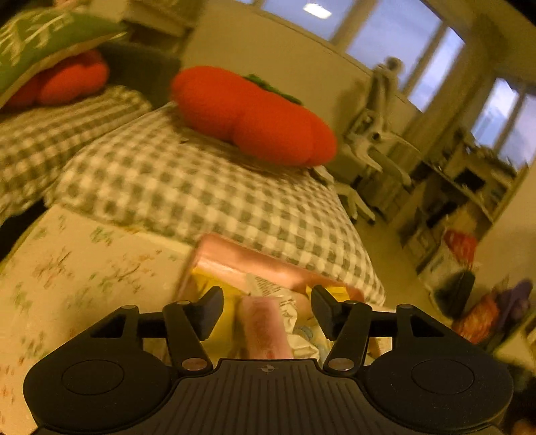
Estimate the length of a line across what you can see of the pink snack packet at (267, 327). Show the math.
True size ≈ 3.6 cm
Opposite edges: (243, 332), (284, 324)
Size in the image = √((284 − 243)² + (332 − 324)²) = 42 px
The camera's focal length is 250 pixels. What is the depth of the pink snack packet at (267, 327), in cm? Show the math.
Depth = focal length × true size / size in the image = 250 × 3.6 / 42 = 21.4 cm
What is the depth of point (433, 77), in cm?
163.6
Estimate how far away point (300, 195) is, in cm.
45.5
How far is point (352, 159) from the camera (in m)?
2.076
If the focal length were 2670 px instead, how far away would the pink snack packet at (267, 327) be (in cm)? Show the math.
Depth = focal length × true size / size in the image = 2670 × 3.6 / 42 = 228.9 cm
